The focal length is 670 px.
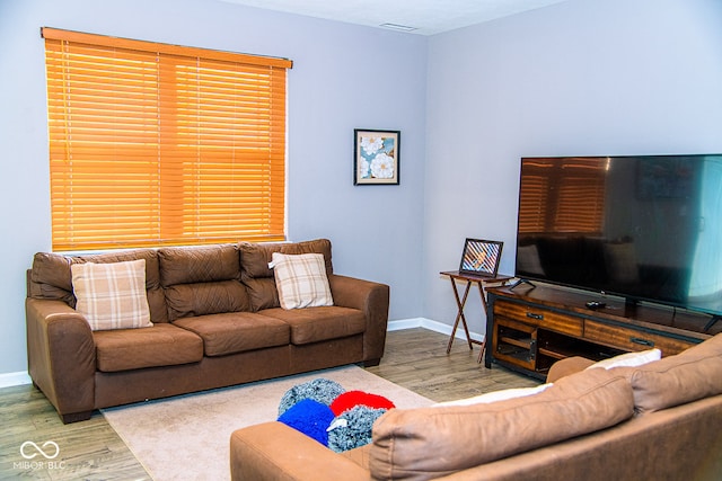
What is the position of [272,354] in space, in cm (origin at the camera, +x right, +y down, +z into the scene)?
(-59, 76, 447)

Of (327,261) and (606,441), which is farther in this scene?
(327,261)

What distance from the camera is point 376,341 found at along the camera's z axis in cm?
489

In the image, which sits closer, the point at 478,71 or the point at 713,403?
the point at 713,403

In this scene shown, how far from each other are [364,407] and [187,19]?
340cm

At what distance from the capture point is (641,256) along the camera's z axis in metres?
4.06

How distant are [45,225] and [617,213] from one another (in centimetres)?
370

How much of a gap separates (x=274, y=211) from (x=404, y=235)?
51.6 inches

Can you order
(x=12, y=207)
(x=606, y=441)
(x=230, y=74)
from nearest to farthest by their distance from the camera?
1. (x=606, y=441)
2. (x=12, y=207)
3. (x=230, y=74)

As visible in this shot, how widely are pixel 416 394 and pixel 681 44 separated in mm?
2727

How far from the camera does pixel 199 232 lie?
5.11 metres

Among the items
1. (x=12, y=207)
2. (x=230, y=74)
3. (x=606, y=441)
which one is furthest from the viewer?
(x=230, y=74)

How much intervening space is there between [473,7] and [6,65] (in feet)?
10.7

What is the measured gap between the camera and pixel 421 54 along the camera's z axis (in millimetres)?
6066

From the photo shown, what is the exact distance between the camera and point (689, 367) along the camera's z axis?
2188 mm

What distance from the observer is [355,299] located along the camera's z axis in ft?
16.1

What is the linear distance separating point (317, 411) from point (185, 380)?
68.8 inches

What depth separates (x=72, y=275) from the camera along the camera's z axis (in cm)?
421

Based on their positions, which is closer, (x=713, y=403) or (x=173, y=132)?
(x=713, y=403)

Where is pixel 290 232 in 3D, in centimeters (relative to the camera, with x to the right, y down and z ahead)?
(-58, -7, 552)

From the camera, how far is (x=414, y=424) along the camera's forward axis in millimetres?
1631

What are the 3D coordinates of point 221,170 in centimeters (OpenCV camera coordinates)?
(-108, -54, 518)

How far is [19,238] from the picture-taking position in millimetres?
4371
